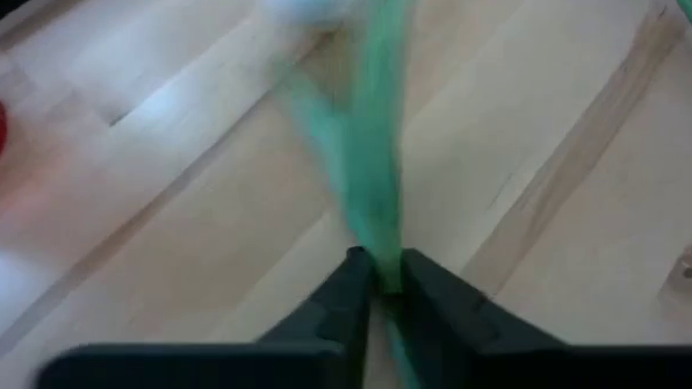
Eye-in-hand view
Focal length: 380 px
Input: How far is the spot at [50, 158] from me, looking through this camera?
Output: 13.6 cm
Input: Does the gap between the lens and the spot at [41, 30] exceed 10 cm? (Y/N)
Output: Y
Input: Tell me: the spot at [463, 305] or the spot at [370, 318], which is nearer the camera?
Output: The spot at [463, 305]
